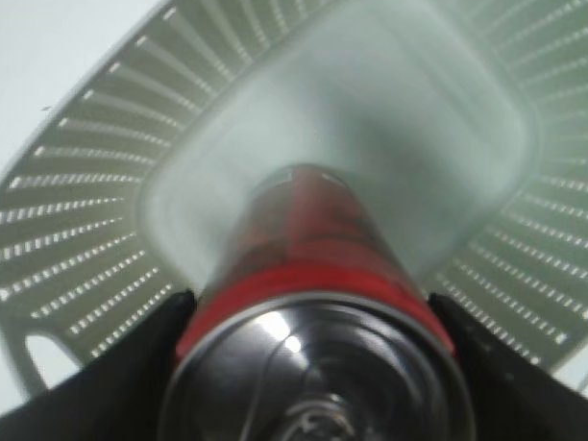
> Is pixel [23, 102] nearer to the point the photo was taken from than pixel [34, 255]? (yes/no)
no
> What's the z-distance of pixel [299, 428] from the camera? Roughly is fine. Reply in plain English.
The estimated depth of pixel [299, 428] from the camera is 76 mm.
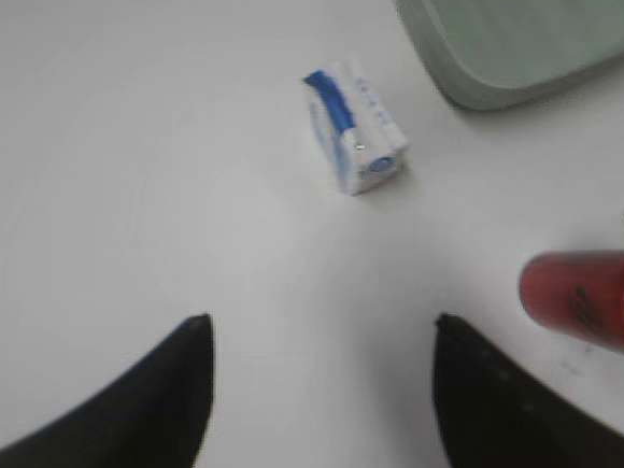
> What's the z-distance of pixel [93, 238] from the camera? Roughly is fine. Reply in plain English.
The estimated depth of pixel [93, 238] from the camera is 397 mm.
